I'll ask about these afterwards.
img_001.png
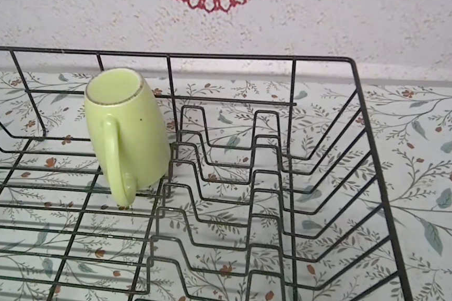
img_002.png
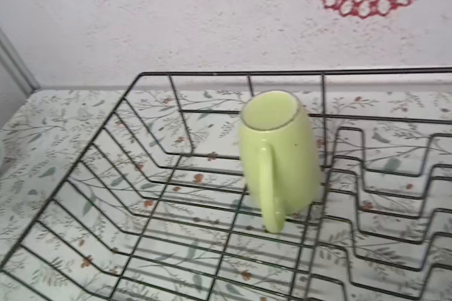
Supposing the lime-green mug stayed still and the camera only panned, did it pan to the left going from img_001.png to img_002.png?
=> yes
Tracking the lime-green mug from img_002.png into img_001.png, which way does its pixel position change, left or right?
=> left
